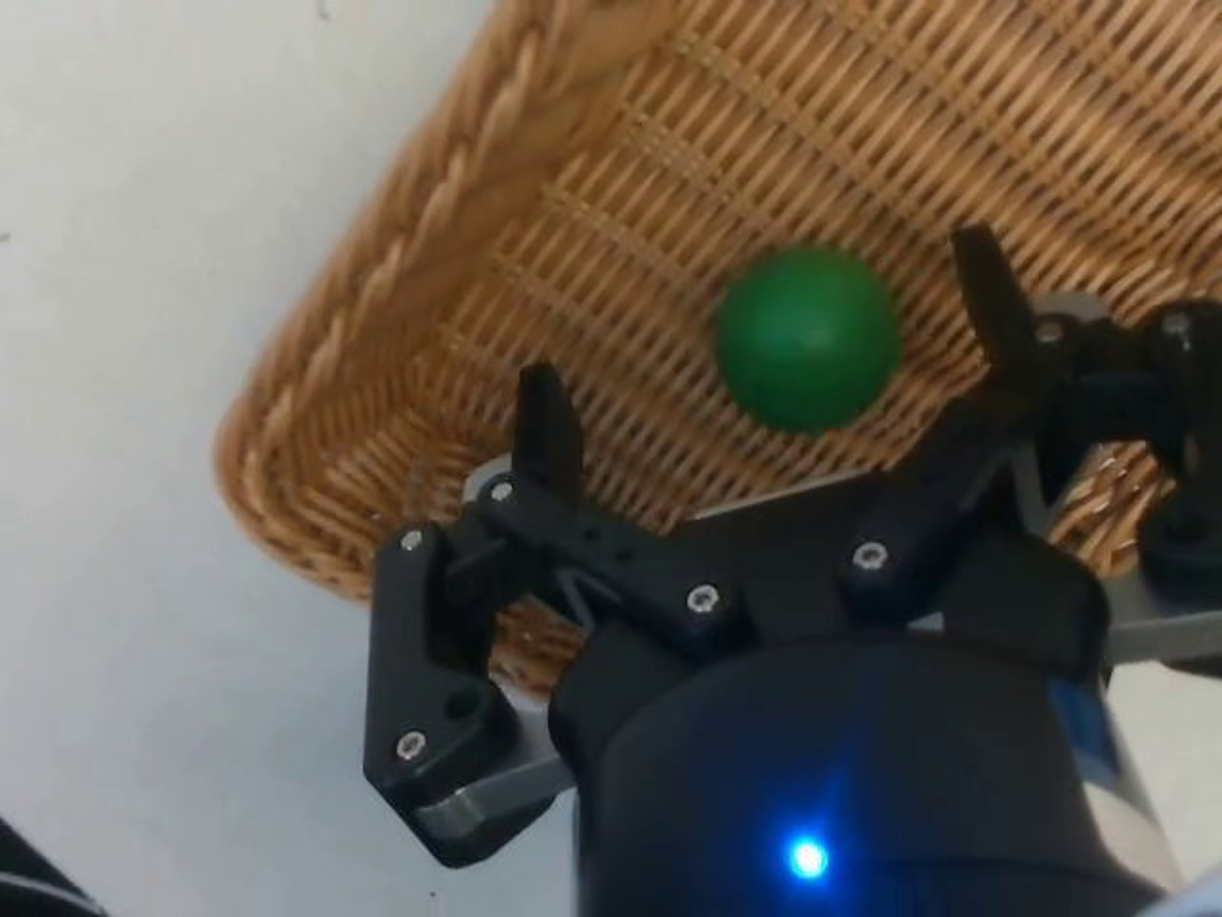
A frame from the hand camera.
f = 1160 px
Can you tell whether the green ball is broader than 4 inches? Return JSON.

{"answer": false}

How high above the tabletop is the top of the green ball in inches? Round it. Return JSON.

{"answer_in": 2}

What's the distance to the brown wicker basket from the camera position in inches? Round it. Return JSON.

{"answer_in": 11}

